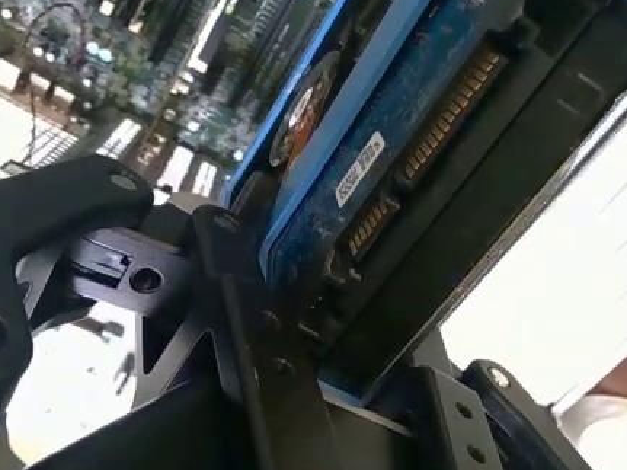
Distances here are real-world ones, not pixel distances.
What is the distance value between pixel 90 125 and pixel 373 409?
34.4 centimetres

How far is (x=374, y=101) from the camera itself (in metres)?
0.112

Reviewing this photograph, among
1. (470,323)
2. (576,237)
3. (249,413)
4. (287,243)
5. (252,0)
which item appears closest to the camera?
(249,413)

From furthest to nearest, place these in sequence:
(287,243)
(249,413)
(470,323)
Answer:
1. (470,323)
2. (287,243)
3. (249,413)

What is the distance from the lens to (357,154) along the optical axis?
0.358 ft

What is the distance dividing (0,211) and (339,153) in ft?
0.204

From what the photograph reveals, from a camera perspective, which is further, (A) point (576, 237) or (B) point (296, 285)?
(A) point (576, 237)

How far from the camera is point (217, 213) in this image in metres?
0.116

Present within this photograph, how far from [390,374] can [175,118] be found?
347 mm

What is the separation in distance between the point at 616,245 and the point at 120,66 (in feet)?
1.408

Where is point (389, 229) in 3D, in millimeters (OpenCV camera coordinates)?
(13, -1, 98)

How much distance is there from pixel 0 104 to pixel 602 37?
0.450 m

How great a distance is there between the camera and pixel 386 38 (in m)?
0.114

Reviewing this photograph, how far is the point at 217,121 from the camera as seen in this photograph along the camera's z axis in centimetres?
41.7

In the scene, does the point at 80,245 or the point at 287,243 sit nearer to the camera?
the point at 80,245

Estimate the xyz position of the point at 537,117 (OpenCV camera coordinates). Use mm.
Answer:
(33, -17, 87)

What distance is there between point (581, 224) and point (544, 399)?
7.80 inches

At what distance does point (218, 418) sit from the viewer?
7.7 centimetres

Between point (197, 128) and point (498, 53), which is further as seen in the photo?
point (197, 128)

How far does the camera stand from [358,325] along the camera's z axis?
0.103 meters

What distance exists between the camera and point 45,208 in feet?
0.289

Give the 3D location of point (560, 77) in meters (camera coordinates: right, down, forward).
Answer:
(0.036, -0.023, 0.085)

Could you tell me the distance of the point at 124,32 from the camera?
15.07 inches
